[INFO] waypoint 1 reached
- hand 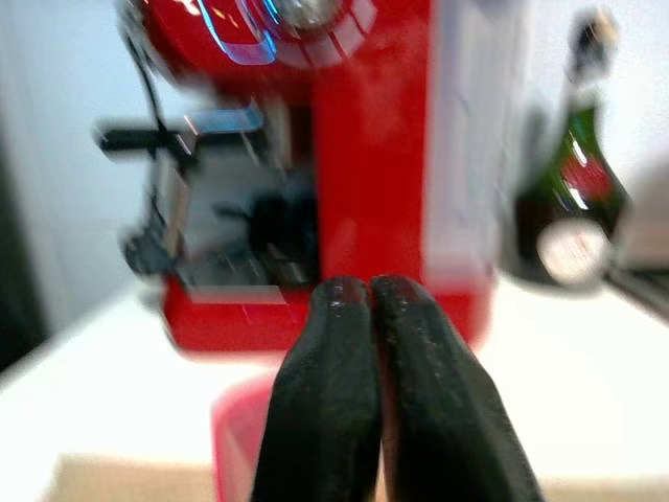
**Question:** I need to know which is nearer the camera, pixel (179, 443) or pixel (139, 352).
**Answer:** pixel (179, 443)

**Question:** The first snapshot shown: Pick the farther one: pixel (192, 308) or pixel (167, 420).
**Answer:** pixel (192, 308)

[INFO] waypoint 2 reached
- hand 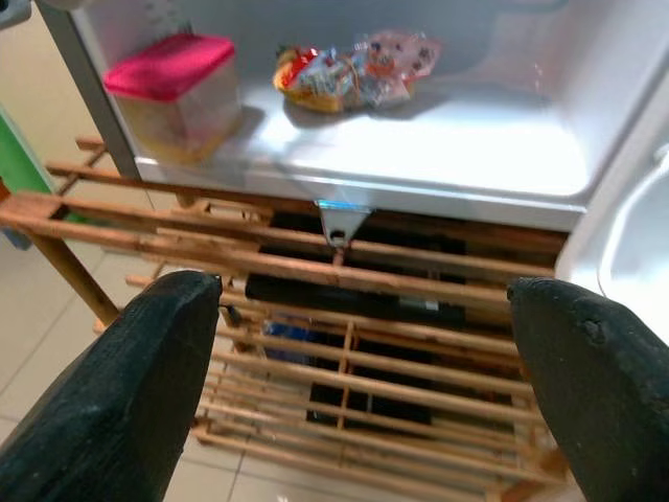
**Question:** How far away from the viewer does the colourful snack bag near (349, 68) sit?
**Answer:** 351 millimeters

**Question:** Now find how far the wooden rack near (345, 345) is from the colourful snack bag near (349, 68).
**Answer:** 290 millimeters

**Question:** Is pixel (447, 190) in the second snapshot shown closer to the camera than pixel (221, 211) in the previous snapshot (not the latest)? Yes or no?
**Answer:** yes

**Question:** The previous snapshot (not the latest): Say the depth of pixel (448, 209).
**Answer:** 272 millimeters

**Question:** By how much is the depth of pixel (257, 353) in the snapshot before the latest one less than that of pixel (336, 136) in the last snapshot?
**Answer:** 57 millimeters

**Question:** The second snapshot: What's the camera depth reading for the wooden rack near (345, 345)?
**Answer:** 476 millimeters

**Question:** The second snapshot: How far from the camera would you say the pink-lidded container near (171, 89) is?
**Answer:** 288 millimeters

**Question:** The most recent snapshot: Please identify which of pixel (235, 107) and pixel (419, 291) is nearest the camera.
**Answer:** pixel (419, 291)

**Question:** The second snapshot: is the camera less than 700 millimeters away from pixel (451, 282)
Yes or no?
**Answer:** yes

